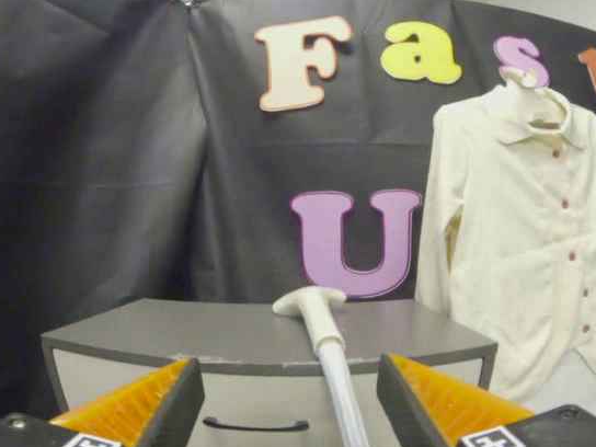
**Tell me how far into the scene the spot at column 179, row 267 sits, measured from the camera. Roughly is fine. Write numbers in words.**
seven hundred fifty-nine millimetres

**What's the distance between the spot at column 6, row 116 and the spot at column 116, row 253? Roughly is fine. Write numbers in words.**
three hundred fifty-five millimetres

**Roughly how far is the spot at column 31, row 41 from the spot at column 53, row 341 in the actual scene? Roughly is fine. Write numbers in words.**
five hundred forty-eight millimetres

**distance camera the spot at column 6, row 116
Roughly is fine. Write numbers in words.**
four hundred one millimetres

**Which object has the greater depth, the spot at column 53, row 341 or the spot at column 79, row 31?**
the spot at column 79, row 31

